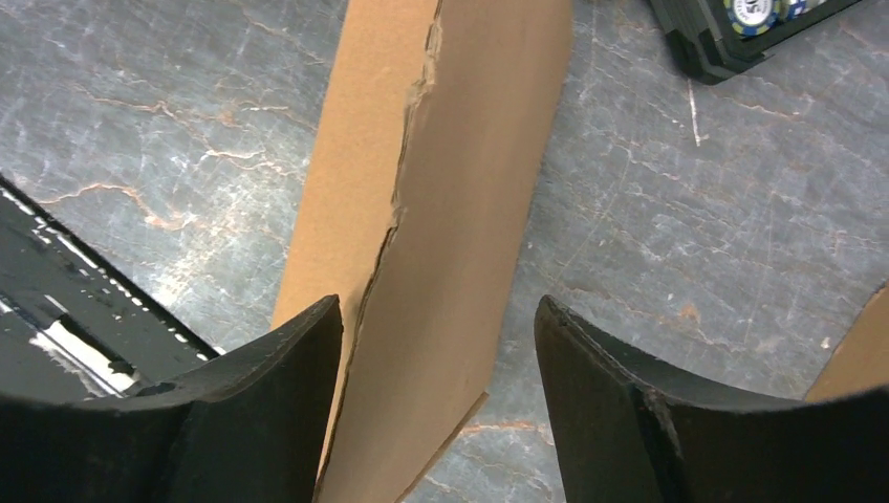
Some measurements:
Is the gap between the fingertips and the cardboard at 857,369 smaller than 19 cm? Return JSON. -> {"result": false}
